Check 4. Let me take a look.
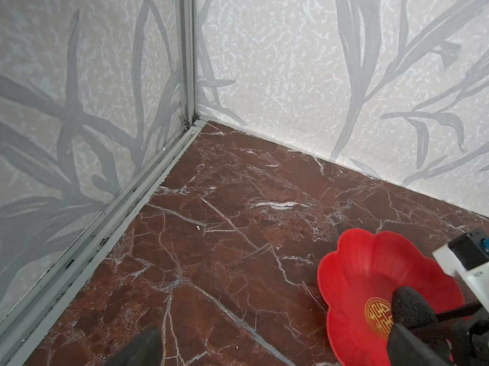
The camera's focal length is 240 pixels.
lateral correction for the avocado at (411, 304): right
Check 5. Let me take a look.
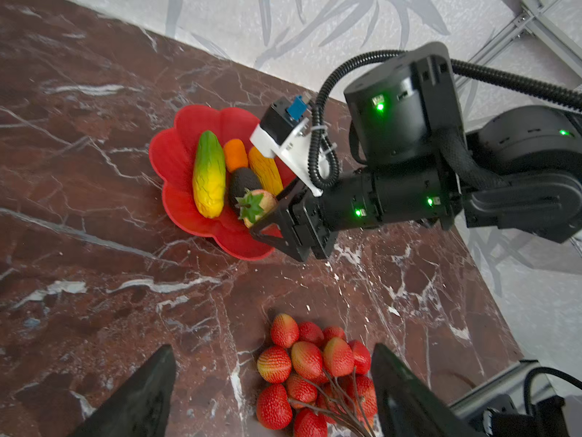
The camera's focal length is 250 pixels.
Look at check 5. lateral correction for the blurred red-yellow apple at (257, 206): 1.6 cm to the left
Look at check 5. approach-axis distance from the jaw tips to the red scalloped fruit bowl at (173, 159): 28.7 cm
